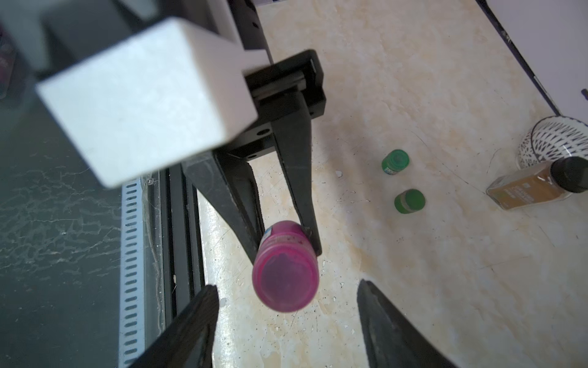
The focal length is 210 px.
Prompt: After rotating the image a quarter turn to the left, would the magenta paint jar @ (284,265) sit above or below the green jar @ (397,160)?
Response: below

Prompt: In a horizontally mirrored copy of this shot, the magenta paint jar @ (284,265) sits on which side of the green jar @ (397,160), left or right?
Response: right

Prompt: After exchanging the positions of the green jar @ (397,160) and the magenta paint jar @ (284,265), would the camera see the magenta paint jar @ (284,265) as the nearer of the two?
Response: no

